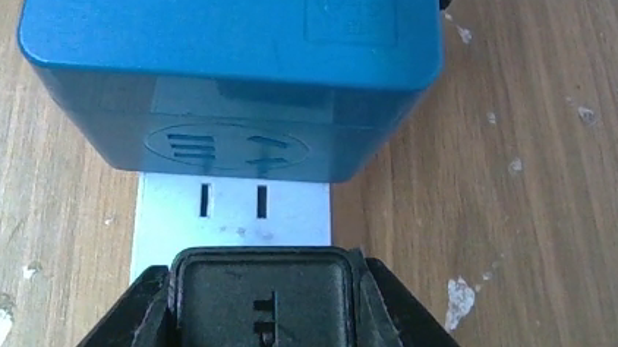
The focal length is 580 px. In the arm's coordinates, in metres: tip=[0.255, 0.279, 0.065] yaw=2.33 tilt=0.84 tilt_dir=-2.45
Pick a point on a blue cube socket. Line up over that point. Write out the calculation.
Blue cube socket: pixel (230, 18)
Where the gripper would land: (262, 294)
Gap right in the picture ≈ -0.007 m
Gap up in the picture ≈ 0.035 m
Picture right, in the arm's axes = (cos(yaw), sin(yaw)) = (cos(2.33), sin(2.33)) = (-0.688, 0.725)
Picture up, in the arm's axes = (-sin(yaw), cos(yaw)) = (-0.725, -0.688)
Move = gap right × picture right + gap up × picture up = -0.007 × (-0.688, 0.725) + 0.035 × (-0.725, -0.688) = (-0.021, -0.029) m
New position = tip + move = (0.255, 0.279) + (-0.021, -0.029) = (0.234, 0.250) m
Length of the move = √((-0.021)² + (-0.029)²) = 0.036 m
Lined up before the move (within 0.02 m)? 0.036 ≥ 0.02, so no
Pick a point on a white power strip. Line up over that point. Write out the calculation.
White power strip: pixel (185, 211)
Where the gripper would land: (262, 294)
Gap right in the picture ≈ -0.015 m
Gap up in the picture ≈ 0.019 m
Picture right, in the arm's axes = (cos(yaw), sin(yaw)) = (cos(2.33), sin(2.33)) = (-0.688, 0.725)
Picture up, in the arm's axes = (-sin(yaw), cos(yaw)) = (-0.725, -0.688)
Move = gap right × picture right + gap up × picture up = -0.015 × (-0.688, 0.725) + 0.019 × (-0.725, -0.688) = (-0.003, -0.024) m
New position = tip + move = (0.255, 0.279) + (-0.003, -0.024) = (0.252, 0.255) m
Length of the move = √((-0.003)² + (-0.024)²) = 0.024 m
Lined up before the move (within 0.02 m)? 0.024 ≥ 0.02, so no
